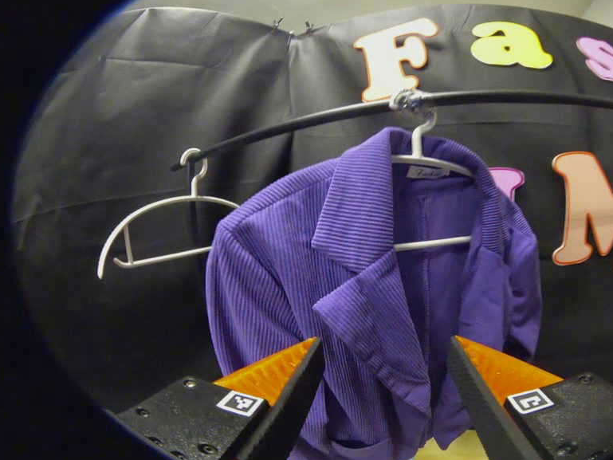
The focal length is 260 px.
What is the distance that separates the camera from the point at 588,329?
0.28 metres

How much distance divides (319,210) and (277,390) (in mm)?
141

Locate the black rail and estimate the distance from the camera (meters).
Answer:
(514, 97), 0.159 meters

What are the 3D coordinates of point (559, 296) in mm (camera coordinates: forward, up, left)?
(340, -184, -545)

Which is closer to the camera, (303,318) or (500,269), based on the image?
(303,318)

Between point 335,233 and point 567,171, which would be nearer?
point 335,233

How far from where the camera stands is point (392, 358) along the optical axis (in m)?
0.18

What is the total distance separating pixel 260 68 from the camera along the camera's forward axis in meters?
0.63

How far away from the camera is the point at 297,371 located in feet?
0.36

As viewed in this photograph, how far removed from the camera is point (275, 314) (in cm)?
18.4

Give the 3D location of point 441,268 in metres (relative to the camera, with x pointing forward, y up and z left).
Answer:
(0.240, -0.048, -0.141)

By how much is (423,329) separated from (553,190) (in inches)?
17.30

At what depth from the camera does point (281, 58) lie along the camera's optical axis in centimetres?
68.9

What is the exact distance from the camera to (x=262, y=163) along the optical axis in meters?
0.65

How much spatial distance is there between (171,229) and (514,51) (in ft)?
3.06

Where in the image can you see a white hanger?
[418,147]

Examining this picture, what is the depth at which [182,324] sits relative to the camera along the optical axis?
48.7 centimetres

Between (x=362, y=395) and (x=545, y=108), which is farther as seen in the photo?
(x=545, y=108)

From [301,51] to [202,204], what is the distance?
2.258ft
